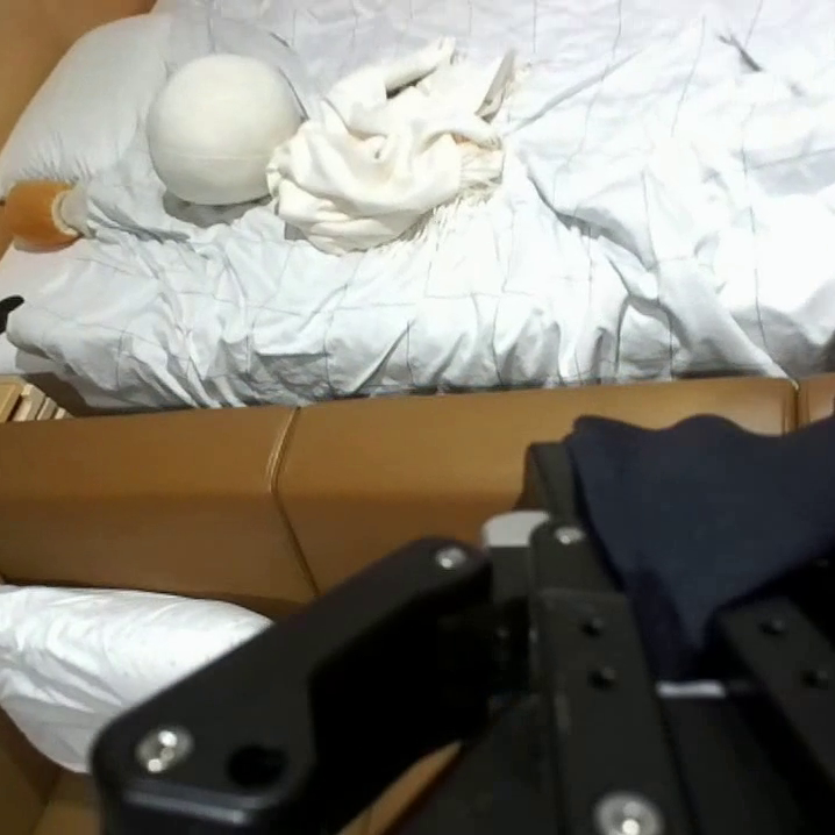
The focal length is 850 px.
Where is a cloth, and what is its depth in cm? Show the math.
Location: (390, 152)
Edges: (273, 206), (504, 91)
Size in the image = √((504 - 273)² + (206 - 91)²) = 258 px
Actual size ≈ 48.7 cm
Distance from the camera = focal length × actual size / size in the image = 850 × 48.7 / 258 = 160.4 cm
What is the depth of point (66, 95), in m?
2.151
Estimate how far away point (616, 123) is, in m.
1.418
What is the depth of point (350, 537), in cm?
106.5
